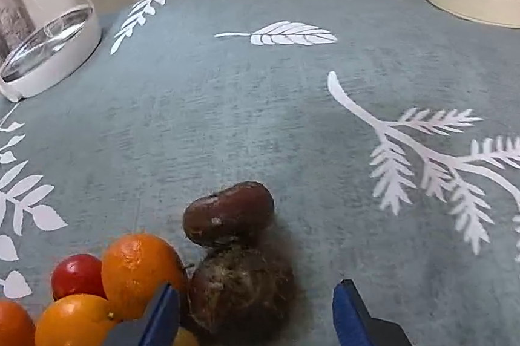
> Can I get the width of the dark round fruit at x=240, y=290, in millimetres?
The dark round fruit at x=240, y=290 measures 39 mm across.
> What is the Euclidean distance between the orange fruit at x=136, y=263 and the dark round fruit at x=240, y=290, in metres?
The Euclidean distance from the orange fruit at x=136, y=263 to the dark round fruit at x=240, y=290 measures 0.04 m.
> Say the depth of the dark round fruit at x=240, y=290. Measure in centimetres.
Seen from the camera, the dark round fruit at x=240, y=290 lies at a depth of 13 cm.
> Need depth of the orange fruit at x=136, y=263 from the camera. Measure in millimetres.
The depth of the orange fruit at x=136, y=263 is 139 mm.
